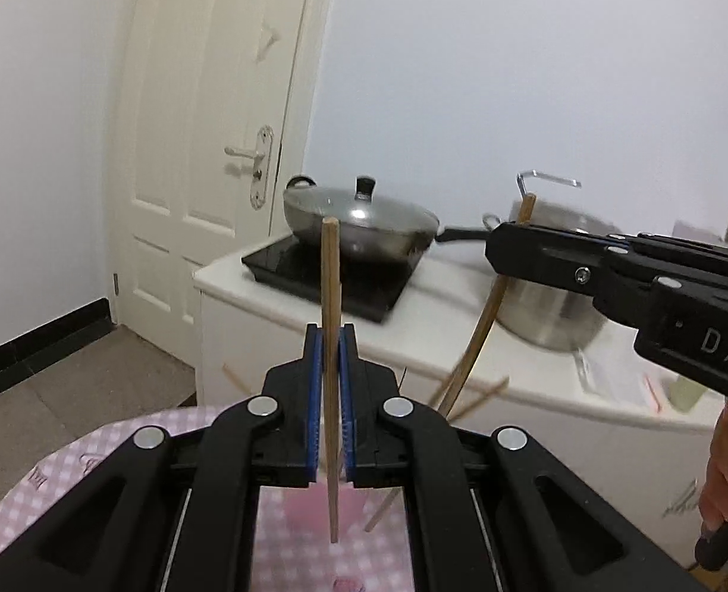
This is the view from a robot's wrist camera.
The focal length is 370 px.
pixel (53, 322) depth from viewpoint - 47.8in
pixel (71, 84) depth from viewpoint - 35.9in
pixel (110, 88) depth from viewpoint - 42.4in
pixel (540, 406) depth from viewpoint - 19.7in
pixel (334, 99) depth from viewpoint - 34.8in
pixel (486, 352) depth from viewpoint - 22.9in
